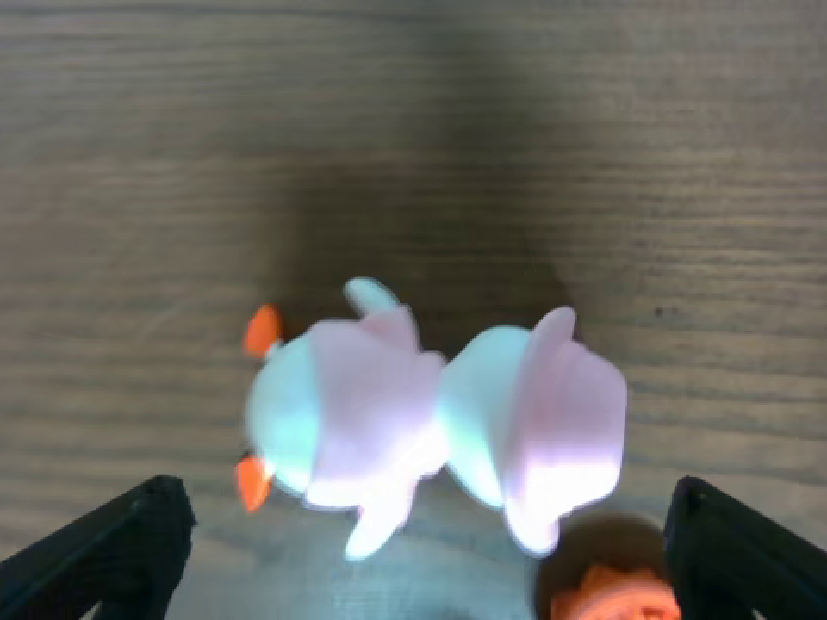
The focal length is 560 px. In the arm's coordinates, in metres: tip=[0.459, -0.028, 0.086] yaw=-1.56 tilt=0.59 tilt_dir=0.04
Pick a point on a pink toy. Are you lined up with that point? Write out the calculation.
Pink toy: at (366, 412)
Where the gripper would land: (417, 463)
Offset right in the picture: about -0.014 m
Offset up in the picture: about 0.014 m
Picture right, in the arm's axes = (cos(yaw), sin(yaw)) = (cos(-1.56), sin(-1.56)) = (0.011, -1.000)
Picture up, in the arm's axes = (-sin(yaw), cos(yaw)) = (1.000, 0.011)
Move = offset right * picture right + offset up * picture up = -0.014 * (0.011, -1.000) + 0.014 * (1.000, 0.011) = (0.014, 0.014) m
Target = tip + move = (0.459, -0.028) + (0.014, 0.014) = (0.473, -0.014) m
Distance to move = sqrt(0.014^2 + 0.014^2) = 0.01980 m
Lined up (within 0.02 m)? 0.01980 < 0.02, so yes
